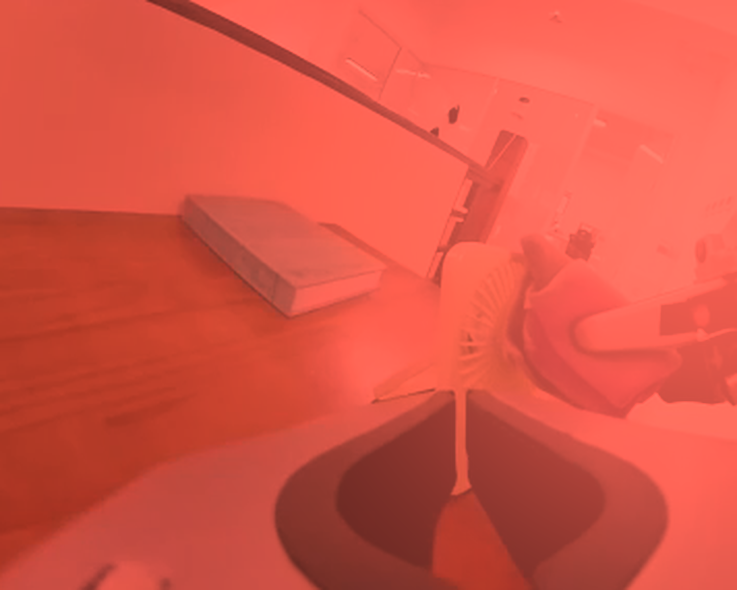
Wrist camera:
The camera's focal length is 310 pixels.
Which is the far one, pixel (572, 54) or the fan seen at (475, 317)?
pixel (572, 54)
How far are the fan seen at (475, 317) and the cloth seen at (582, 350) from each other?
8.1cm
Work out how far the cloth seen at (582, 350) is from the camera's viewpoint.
17.9cm
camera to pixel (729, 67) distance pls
114.1cm
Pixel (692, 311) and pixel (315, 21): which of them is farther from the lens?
pixel (315, 21)
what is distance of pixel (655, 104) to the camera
186.2cm
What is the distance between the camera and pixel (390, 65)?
341.2cm
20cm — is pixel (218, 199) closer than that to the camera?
no
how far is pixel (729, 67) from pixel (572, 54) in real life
172.6cm
